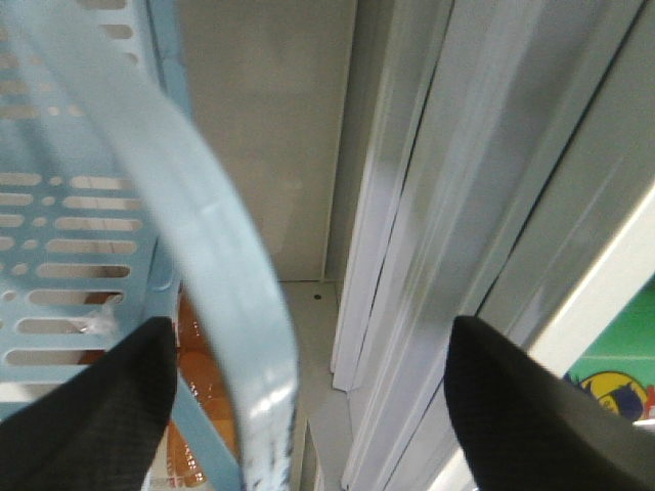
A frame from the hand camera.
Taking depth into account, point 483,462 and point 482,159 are 0.081 m apart.
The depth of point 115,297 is 0.265 m.
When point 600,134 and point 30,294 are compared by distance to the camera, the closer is point 600,134.
